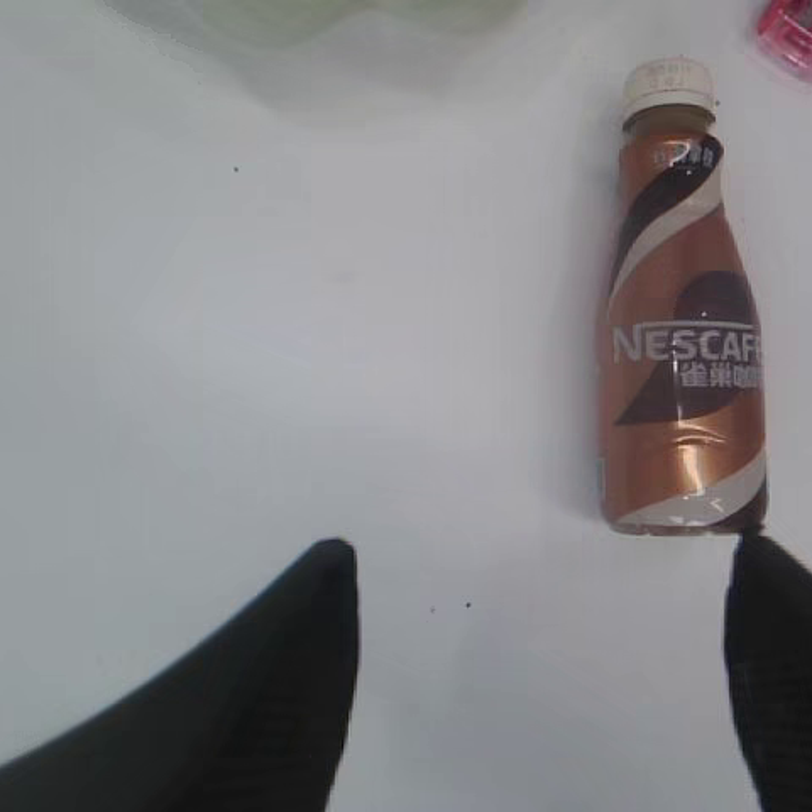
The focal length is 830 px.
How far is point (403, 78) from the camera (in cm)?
31.4
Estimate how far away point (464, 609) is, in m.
0.305
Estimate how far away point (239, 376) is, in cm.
29.7
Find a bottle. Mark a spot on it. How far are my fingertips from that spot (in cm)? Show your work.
Where the fingertips would meet: at (543, 598), depth: about 12.0 cm
Bottle: at (680, 329), depth: about 26.8 cm
Ahead = object depth - fingertip depth = 26.8 - 12.0 = 14.8 cm
Right of the fingertips: about 4.7 cm
Down from the fingertips: about -4.8 cm
Straight-line distance = sqrt(ahead^2 + right^2 + down^2) = sqrt(14.8^2 + 4.7^2 + (-4.8)^2) = 16.3 cm
